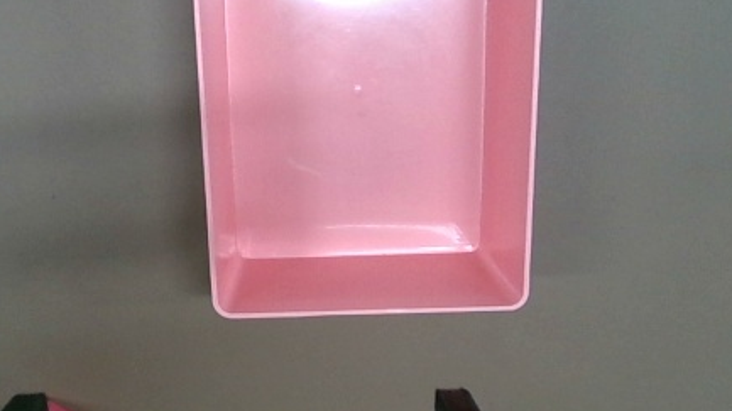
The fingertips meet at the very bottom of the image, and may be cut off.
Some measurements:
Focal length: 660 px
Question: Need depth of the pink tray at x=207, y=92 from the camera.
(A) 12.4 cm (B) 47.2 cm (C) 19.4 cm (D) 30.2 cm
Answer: (B)

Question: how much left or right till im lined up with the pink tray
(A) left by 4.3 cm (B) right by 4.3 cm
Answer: (A)

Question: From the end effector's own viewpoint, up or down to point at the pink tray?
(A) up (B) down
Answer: (A)

